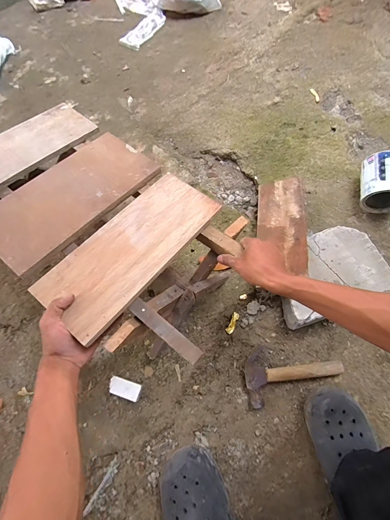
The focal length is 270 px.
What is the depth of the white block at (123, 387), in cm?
60.2
